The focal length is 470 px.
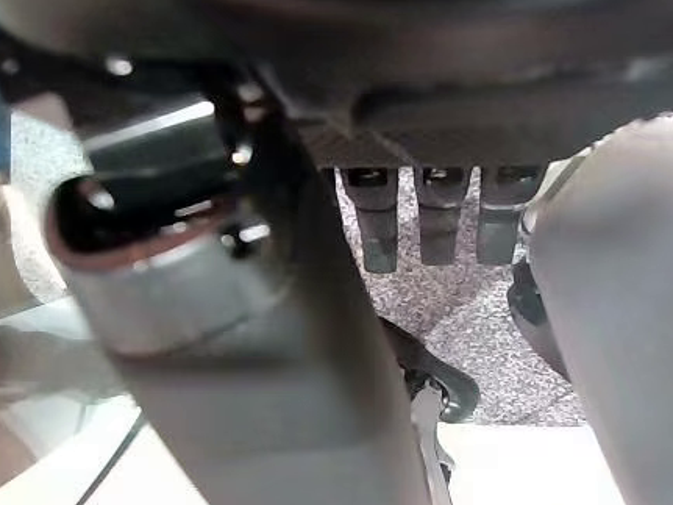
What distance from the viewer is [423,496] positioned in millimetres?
102

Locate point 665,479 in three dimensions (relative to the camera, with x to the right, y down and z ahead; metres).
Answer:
(0.064, 0.044, 0.082)

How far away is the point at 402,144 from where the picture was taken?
7.3 cm

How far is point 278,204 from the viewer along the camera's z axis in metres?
0.063

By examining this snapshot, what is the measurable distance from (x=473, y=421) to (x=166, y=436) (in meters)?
0.580

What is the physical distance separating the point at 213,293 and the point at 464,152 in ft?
0.144

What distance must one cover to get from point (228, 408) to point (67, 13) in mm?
50

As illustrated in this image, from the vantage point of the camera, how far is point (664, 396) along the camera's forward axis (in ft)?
0.297

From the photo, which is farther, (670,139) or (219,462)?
(670,139)

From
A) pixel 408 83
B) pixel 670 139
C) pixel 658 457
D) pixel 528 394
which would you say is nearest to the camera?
pixel 408 83

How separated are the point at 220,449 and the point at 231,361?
18 mm

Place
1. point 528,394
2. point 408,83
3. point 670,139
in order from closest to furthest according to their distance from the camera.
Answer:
point 408,83 < point 670,139 < point 528,394

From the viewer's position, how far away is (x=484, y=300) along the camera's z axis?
21.05 inches

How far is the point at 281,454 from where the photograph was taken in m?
0.075

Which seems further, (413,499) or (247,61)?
(413,499)

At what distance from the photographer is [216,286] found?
60 millimetres

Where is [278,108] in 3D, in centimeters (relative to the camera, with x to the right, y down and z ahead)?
(-0.7, -1.8, 6.5)

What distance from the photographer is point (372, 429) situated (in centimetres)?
7.9

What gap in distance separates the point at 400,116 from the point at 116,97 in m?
0.033

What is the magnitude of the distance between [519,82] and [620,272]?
8.4 cm

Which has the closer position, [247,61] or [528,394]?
[247,61]

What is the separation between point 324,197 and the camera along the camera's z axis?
7.2 centimetres

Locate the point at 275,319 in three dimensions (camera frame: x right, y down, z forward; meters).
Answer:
(-0.008, 0.009, 0.064)
